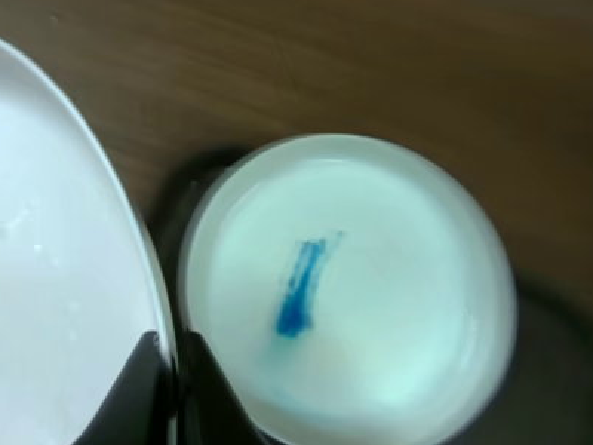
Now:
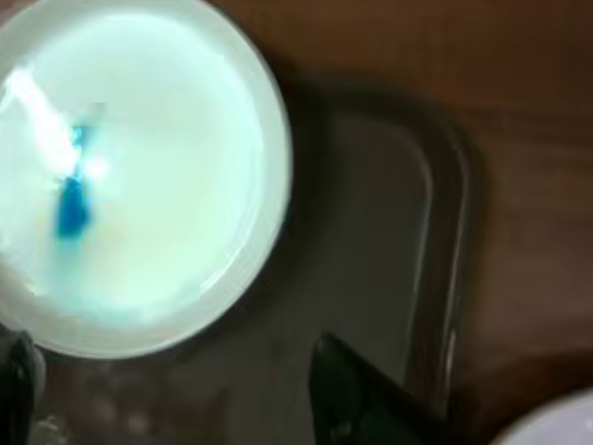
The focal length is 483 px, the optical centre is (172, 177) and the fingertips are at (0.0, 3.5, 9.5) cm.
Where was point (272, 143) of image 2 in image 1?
[484, 328]
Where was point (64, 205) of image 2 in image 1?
[289, 306]
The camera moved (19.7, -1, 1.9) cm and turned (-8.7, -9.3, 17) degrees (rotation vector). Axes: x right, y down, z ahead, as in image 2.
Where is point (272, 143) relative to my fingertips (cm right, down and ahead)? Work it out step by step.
Same point in image 1: (484, 328)
Lens distortion: small
With the camera's turn undone = (484, 328) rotated by (8.7, 9.3, -17) degrees = (624, 147)
Parallax in x = 624 − 272 = 352 px
Pixels from centre = 624 − 172 = 452 px
Depth = (focal length × move right − pixels from centre × move ahead) / parallax = (483 × 19.7 − 452 × 1.9) / 352 = (9515.1 − 858.8) / 352 = 8656.3 / 352 = 24.6 cm
Right of the camera = (x − centre x) × depth / focal length = (272 − 172) × 24.6 / 483 = 5.1 cm
Down from the camera = (y − centre y) × depth / focal length = (143 − 177) × 24.6 / 483 = -1.7 cm
From the fingertips = (right, down, depth) − fingertips = (5.1, -1.7, 24.6) − (0.0, 3.5, 9.5) = (5.1, -5.2, 15.1) cm
Between the fingers? no
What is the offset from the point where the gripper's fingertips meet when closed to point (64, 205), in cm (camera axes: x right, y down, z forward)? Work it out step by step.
Same point in image 1: (289, 306)
Lens distortion: small
With the camera's turn undone = (289, 306) rotated by (8.7, 9.3, -17) degrees = (395, 183)
Parallax in x = 395 − 64 = 331 px
Pixels from centre = 395 − 172 = 223 px
Depth = (focal length × move right − pixels from centre × move ahead) / parallax = (483 × 19.7 − 223 × 1.9) / 331 = (9515.1 − 423.7) / 331 = 9091.4 / 331 = 27.5 cm
Right of the camera = (x − centre x) × depth / focal length = (64 − 172) × 27.5 / 483 = -6.1 cm
Down from the camera = (y − centre y) × depth / focal length = (205 − 177) × 27.5 / 483 = 1.6 cm
From the fingertips = (right, down, depth) − fingertips = (-6.1, 1.6, 27.5) − (0.0, 3.5, 9.5) = (-6.1, -1.9, 18.0) cm
Between the fingers? no
